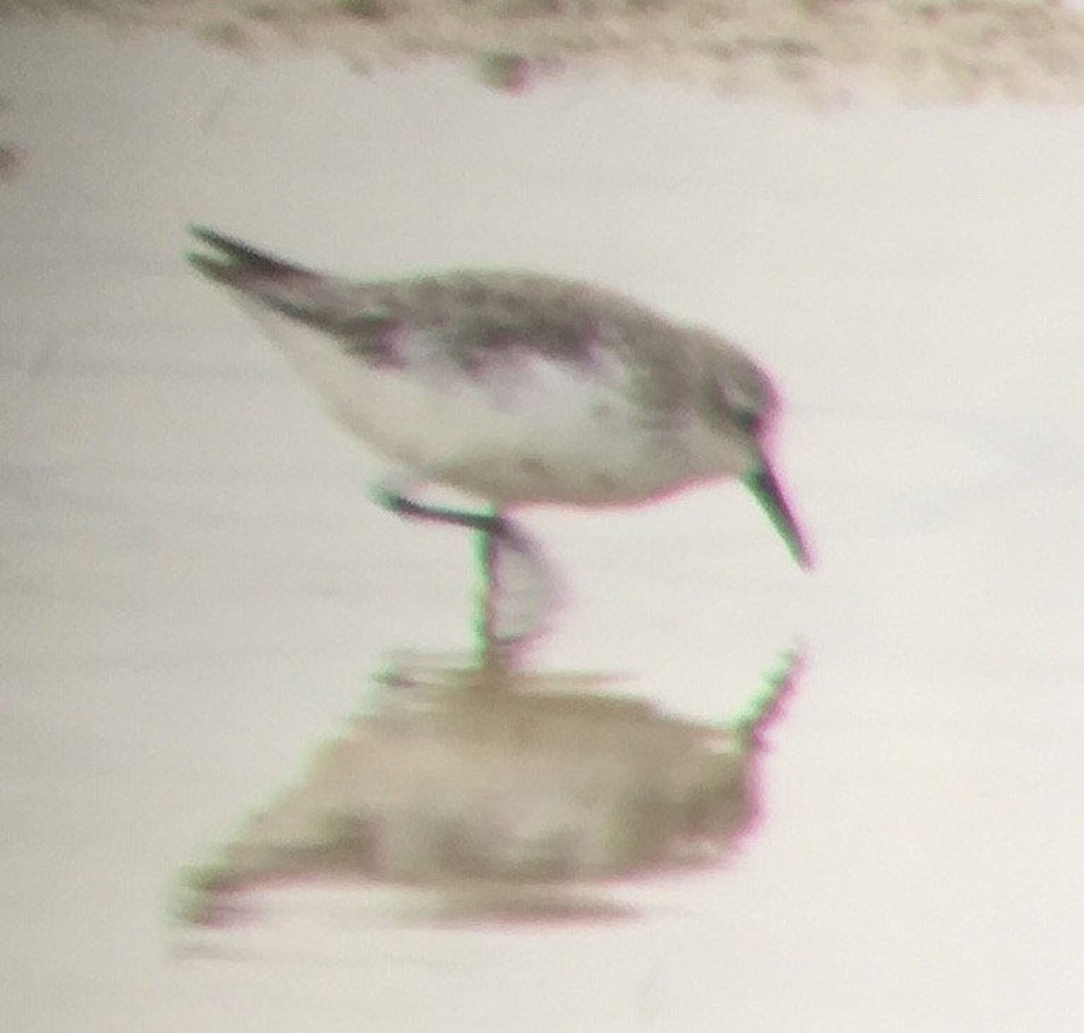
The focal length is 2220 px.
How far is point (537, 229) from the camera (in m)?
0.494
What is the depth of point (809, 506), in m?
0.481
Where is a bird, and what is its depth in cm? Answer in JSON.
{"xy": [513, 394], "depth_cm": 48.9}
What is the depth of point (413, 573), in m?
0.475
